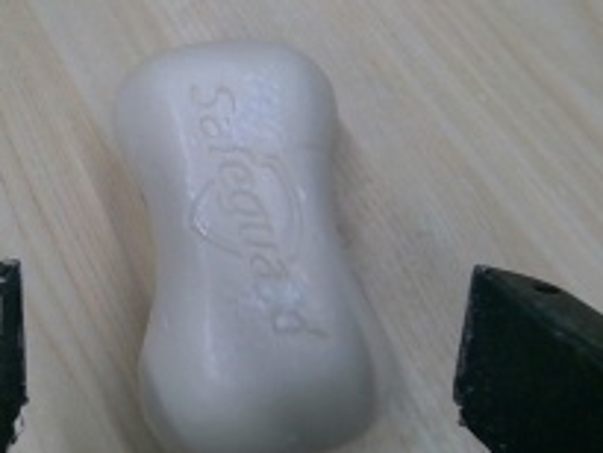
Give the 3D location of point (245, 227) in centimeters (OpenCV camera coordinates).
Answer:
(-1.1, 0.0, 12.8)

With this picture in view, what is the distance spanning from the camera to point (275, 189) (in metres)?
0.132

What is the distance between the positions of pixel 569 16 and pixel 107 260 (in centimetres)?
15.0

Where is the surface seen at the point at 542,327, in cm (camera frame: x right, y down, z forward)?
(3.0, 1.3, 8.7)

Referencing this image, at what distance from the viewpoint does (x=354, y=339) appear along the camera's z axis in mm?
128

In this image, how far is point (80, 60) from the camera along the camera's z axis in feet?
0.541

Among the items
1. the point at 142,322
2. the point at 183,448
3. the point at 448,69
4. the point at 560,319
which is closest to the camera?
the point at 560,319

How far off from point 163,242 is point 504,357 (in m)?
0.068

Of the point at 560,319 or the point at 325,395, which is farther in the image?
the point at 325,395

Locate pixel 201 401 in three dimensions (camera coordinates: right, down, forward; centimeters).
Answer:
(-1.9, 3.3, 12.0)

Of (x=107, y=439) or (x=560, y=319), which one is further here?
(x=107, y=439)

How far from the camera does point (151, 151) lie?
13.4 centimetres

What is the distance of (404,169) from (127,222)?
0.074 m

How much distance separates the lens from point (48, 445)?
134mm

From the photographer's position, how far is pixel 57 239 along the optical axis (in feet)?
0.487

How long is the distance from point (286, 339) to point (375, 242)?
5.3 cm

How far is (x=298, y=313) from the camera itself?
125 millimetres

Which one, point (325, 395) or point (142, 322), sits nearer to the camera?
point (325, 395)

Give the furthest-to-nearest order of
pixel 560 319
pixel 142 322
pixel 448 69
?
pixel 448 69, pixel 142 322, pixel 560 319

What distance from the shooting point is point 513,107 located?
18.9 cm

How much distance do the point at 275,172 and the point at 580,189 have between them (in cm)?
9.4

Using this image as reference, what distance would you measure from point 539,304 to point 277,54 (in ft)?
0.266

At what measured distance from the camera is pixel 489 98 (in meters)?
0.189
